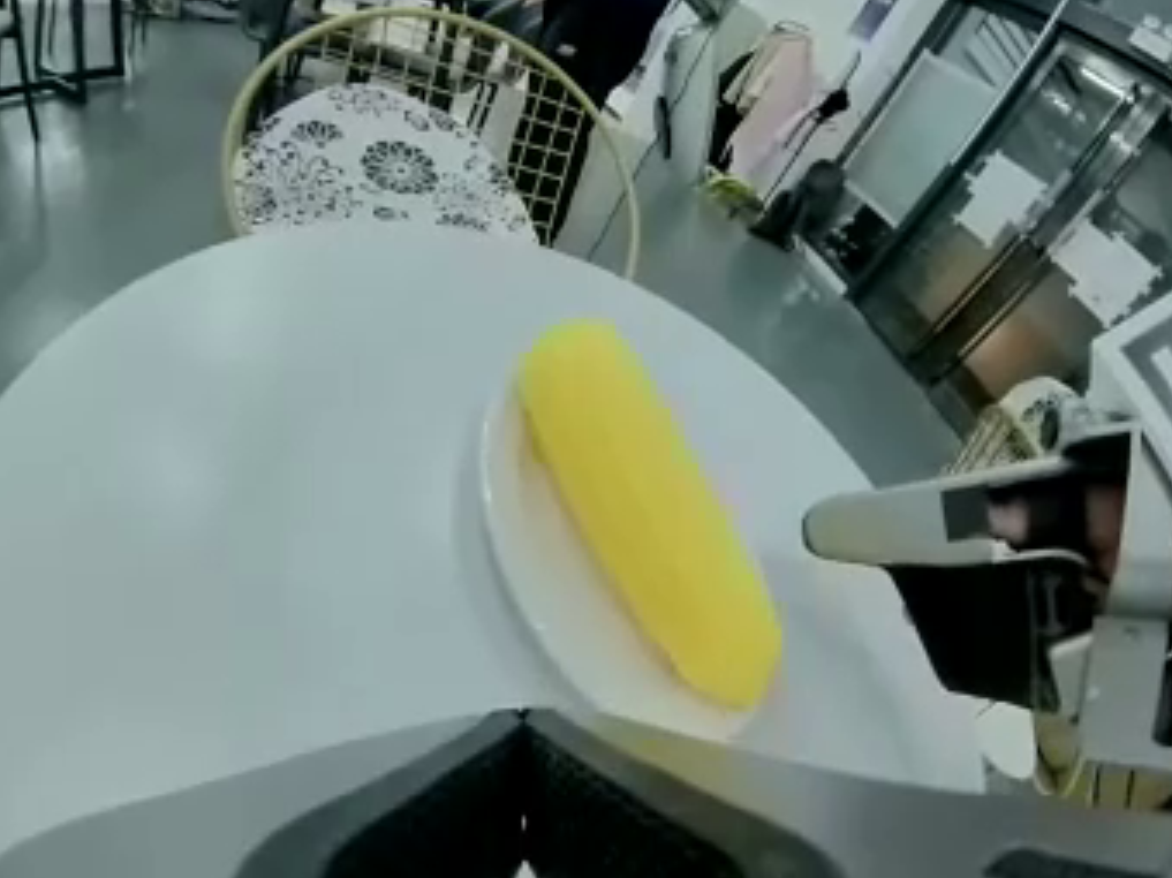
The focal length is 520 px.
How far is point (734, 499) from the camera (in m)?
0.273
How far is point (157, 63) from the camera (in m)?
1.913
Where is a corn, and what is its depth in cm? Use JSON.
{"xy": [617, 454], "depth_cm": 18.3}
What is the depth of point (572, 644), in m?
0.175
